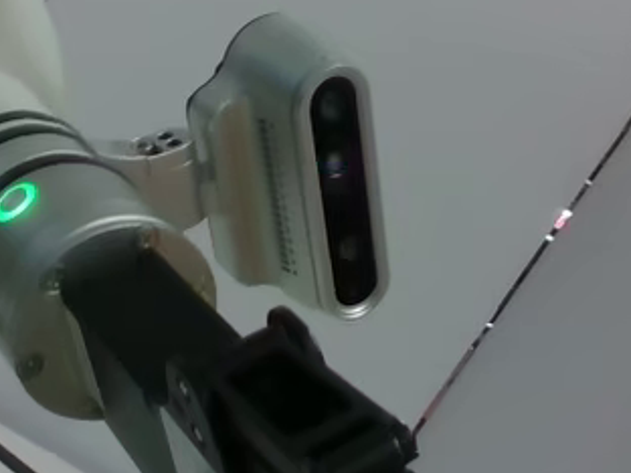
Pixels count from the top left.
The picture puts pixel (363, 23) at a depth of 85 cm.
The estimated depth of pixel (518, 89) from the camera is 90 cm.
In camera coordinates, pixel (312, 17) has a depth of 84 cm.
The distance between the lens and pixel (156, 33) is 81 cm.
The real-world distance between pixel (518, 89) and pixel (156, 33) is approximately 27 cm.
